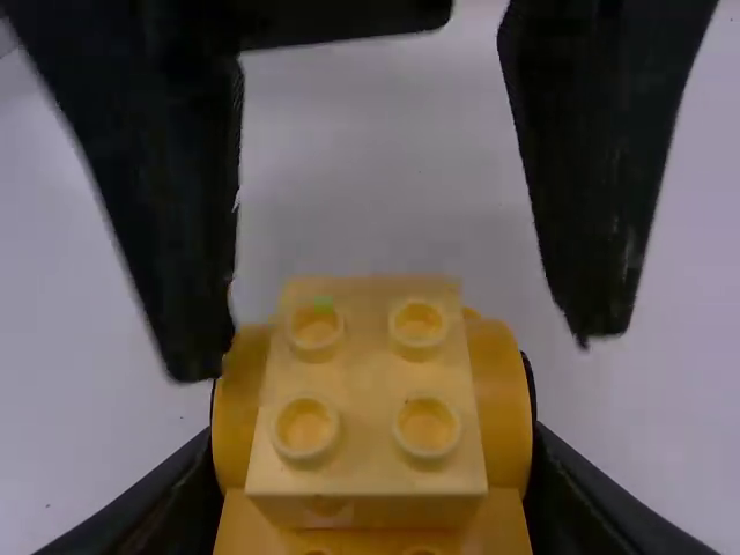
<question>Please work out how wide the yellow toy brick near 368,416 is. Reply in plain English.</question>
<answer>Approximately 33mm.</answer>
